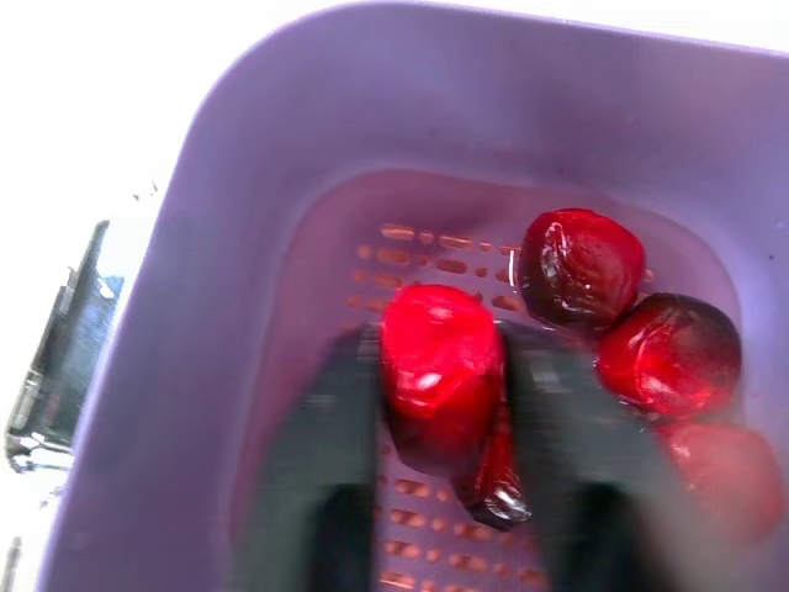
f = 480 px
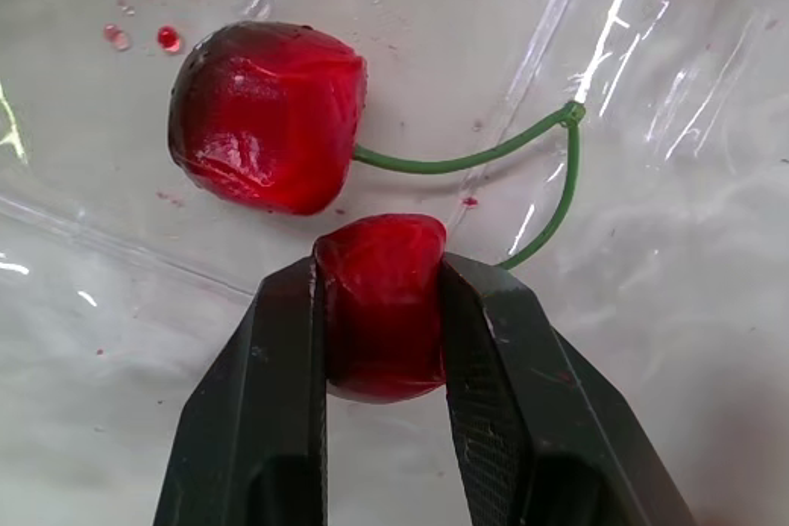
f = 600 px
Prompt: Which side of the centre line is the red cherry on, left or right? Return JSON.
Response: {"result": "left"}

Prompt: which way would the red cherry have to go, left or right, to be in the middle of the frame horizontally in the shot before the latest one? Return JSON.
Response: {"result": "left"}

